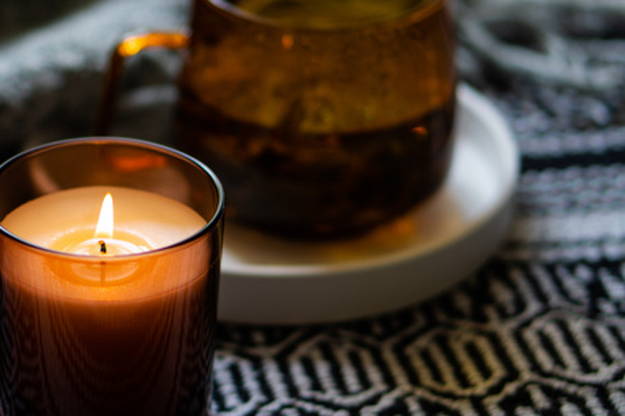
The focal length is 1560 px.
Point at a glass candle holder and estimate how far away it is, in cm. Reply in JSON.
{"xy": [101, 307], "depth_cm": 48.3}
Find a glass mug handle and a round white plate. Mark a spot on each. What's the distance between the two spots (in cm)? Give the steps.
Glass mug handle: pixel (119, 69), depth ≈ 61.1 cm
Round white plate: pixel (387, 247), depth ≈ 60.1 cm
Offset in the image plane ≈ 12.4 cm
Depth offset = 61.1 - 60.1 = 1.0 cm
Distance = √(offset in the image plane² + depth offset²) = √(12.4² + 1.0²) = 12.4 cm
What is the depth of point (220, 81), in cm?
59.0
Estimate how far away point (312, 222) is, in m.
0.591
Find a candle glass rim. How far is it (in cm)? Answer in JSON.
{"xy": [107, 140], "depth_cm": 52.3}
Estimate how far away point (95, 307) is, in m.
0.484
